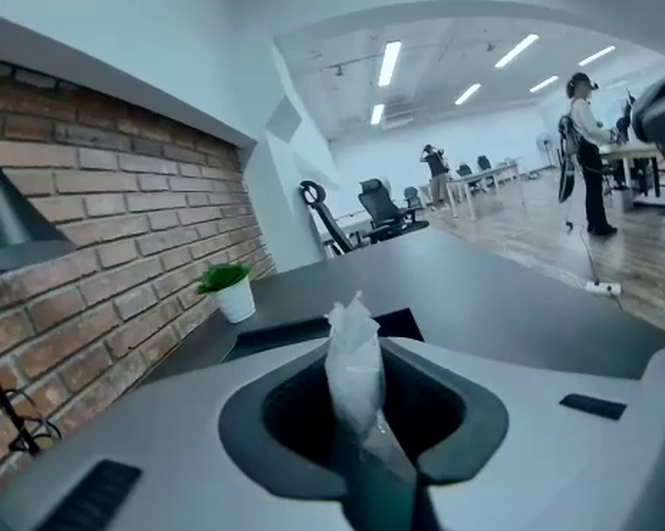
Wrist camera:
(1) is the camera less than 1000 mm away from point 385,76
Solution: No.
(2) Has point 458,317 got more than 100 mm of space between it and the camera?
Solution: Yes.
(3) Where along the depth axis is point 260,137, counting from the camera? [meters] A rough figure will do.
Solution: 1.04 m.
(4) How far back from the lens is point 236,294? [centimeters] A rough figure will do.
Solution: 55 cm.
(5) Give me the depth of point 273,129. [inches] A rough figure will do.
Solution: 44 in.
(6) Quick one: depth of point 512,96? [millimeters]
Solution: 3238 mm.
